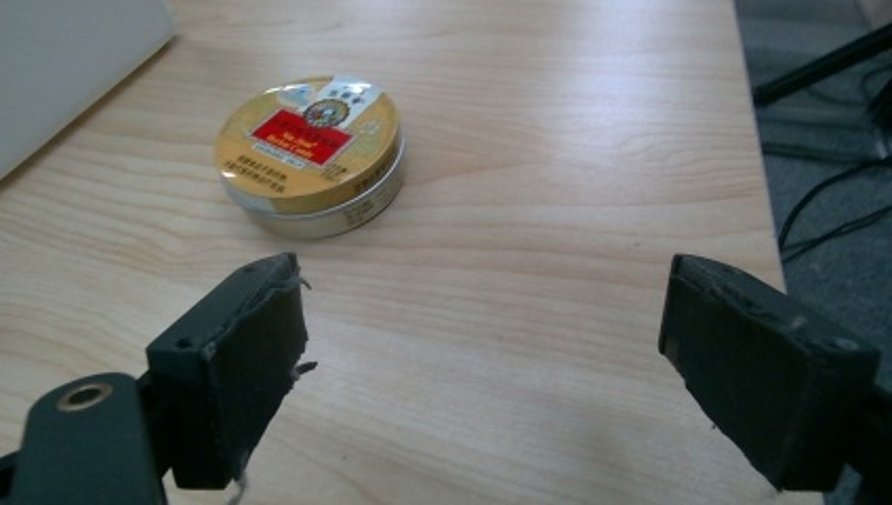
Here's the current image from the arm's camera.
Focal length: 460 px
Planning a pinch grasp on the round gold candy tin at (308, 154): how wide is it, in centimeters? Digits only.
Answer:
6
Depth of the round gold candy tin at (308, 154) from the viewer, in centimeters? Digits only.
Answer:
16
